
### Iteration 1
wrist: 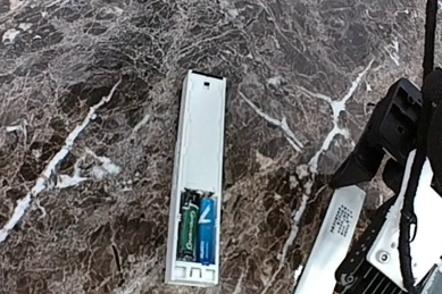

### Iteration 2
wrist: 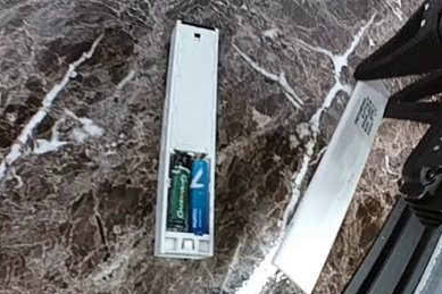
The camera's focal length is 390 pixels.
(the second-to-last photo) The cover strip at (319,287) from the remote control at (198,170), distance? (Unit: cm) About 12.5 cm
